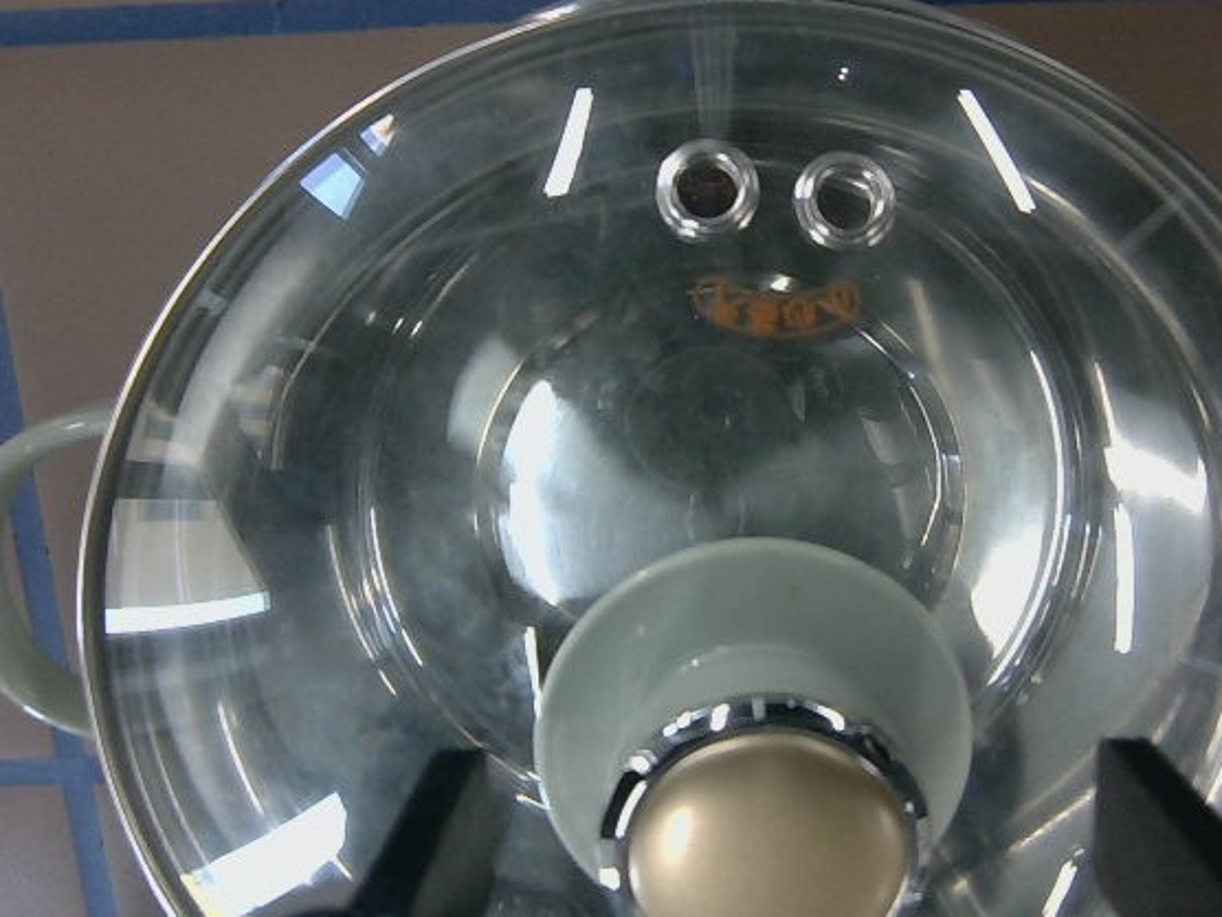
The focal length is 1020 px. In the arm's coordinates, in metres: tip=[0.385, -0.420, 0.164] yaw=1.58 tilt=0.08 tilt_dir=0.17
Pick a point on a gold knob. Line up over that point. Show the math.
Gold knob: pixel (770, 823)
Where the gripper would land: (785, 764)
Error right in the image ≈ -0.004 m
Error up in the image ≈ 0.009 m (measured parallel to the ground, though from here the point appears below the landing spot)
Image right, in the arm's axes = (cos(yaw), sin(yaw)) = (cos(1.58), sin(1.58)) = (-0.009, 1.000)
Image up, in the arm's axes = (-sin(yaw), cos(yaw)) = (-1.000, -0.009)
Move = error right × image right + error up × image up = -0.004 × (-0.009, 1.000) + 0.009 × (-1.000, -0.009) = (-0.009, -0.004) m
New position = tip + move = (0.385, -0.420) + (-0.009, -0.004) = (0.376, -0.424) m
Distance to move = √((-0.009)² + (-0.004)²) = 0.010 m
Lined up to begin with (within 0.02 m)? 0.010 < 0.02, so yes
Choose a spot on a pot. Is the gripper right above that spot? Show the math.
Pot: pixel (743, 344)
Where the gripper would land: (785, 764)
Error right in the image ≈ -0.001 m
Error up in the image ≈ 0.055 m
Image right, in the arm's axes = (cos(yaw), sin(yaw)) = (cos(1.58), sin(1.58)) = (-0.009, 1.000)
Image up, in the arm's axes = (-sin(yaw), cos(yaw)) = (-1.000, -0.009)
Move = error right × image right + error up × image up = -0.001 × (-0.009, 1.000) + 0.055 × (-1.000, -0.009) = (-0.055, -0.001) m
New position = tip + move = (0.385, -0.420) + (-0.055, -0.001) = (0.330, -0.421) m
Distance to move = √((-0.055)² + (-0.001)²) = 0.055 m
Lined up (within 0.02 m)? 0.055 ≥ 0.02, so no
